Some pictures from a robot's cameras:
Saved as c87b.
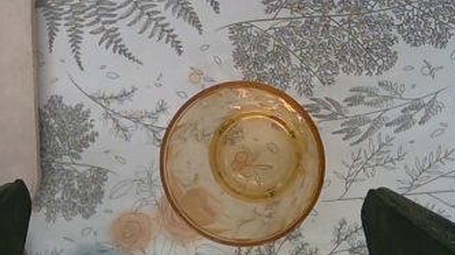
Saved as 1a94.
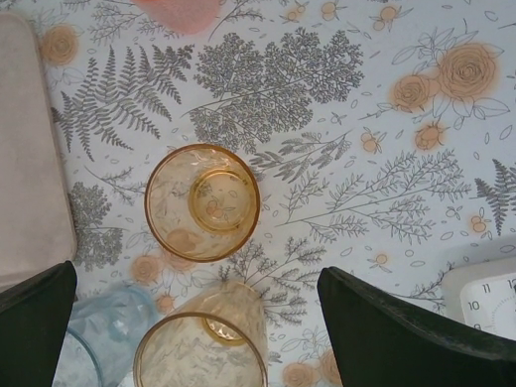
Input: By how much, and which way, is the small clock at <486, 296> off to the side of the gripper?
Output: 0.217 metres right
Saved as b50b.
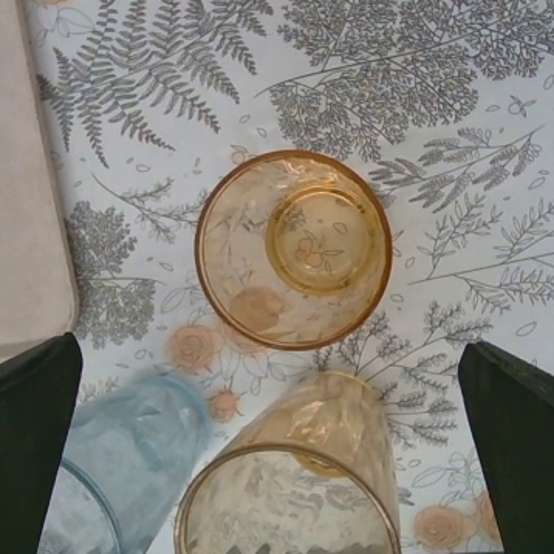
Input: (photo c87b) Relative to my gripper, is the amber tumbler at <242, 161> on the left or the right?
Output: right
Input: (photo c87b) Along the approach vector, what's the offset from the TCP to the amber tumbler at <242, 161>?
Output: 0.133 metres
